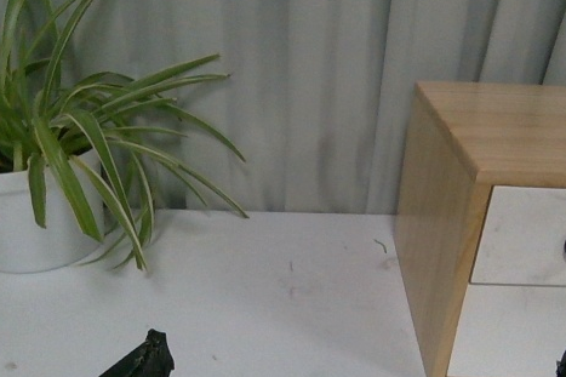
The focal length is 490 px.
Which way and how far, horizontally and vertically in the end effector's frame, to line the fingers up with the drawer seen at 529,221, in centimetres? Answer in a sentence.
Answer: Move the gripper 14.1 centimeters to the right and 8.6 centimeters down.
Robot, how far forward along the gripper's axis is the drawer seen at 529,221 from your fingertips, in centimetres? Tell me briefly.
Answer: Looks like 21.8 centimeters.
